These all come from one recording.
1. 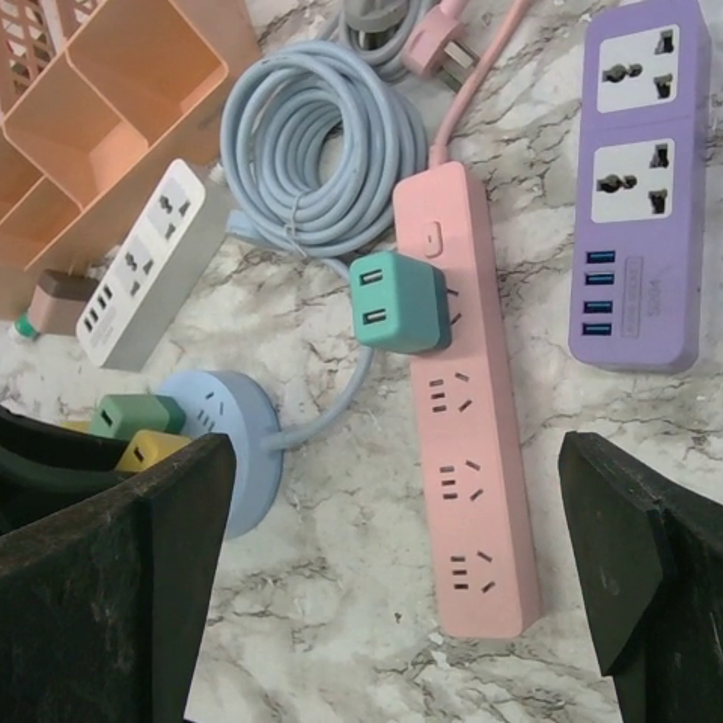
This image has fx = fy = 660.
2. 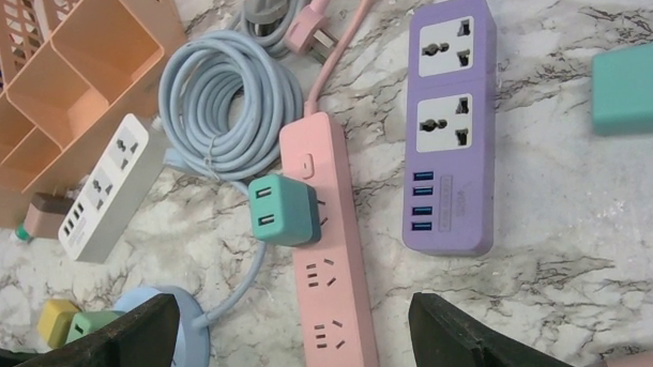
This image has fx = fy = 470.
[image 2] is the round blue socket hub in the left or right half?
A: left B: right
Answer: A: left
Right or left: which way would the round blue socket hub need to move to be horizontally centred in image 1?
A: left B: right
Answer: B: right
